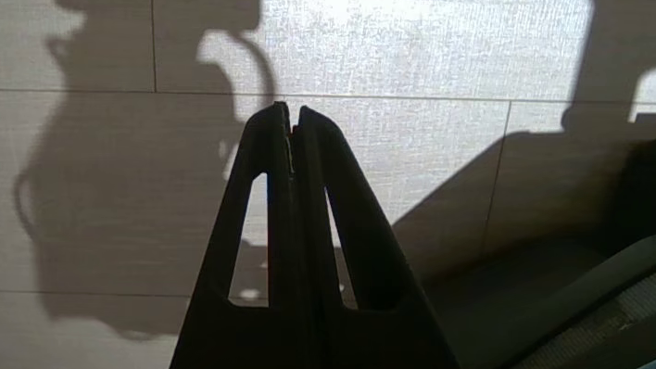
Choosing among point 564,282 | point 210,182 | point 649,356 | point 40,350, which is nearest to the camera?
point 649,356

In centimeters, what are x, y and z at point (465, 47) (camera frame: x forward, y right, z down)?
(46.3, 10.0, -10.2)

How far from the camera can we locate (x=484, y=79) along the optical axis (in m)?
0.476

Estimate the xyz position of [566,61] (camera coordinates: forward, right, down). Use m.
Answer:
(0.477, 0.175, -0.093)

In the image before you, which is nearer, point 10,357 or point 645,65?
point 645,65

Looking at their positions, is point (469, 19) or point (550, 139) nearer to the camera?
point (469, 19)

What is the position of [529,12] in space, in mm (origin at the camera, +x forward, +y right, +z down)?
(457, 144, -125)

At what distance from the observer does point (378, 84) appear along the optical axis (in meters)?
0.468

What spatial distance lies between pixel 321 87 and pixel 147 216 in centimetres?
17.9

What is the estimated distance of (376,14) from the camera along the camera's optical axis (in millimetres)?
445

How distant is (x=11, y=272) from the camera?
50.1cm

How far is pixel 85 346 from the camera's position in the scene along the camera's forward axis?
21.36 inches

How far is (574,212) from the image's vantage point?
1.749 ft

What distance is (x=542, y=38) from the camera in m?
0.467

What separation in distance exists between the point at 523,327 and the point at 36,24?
38.3 centimetres

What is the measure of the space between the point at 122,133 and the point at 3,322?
225 mm

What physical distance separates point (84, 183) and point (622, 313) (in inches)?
14.89

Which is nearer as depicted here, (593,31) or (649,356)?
(649,356)

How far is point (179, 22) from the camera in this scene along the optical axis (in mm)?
429

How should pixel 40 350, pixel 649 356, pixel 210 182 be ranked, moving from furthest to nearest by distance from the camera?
pixel 40 350 → pixel 210 182 → pixel 649 356

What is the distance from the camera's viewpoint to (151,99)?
45.0 cm

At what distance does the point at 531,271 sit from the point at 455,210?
0.244 feet

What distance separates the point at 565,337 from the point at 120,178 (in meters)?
0.331
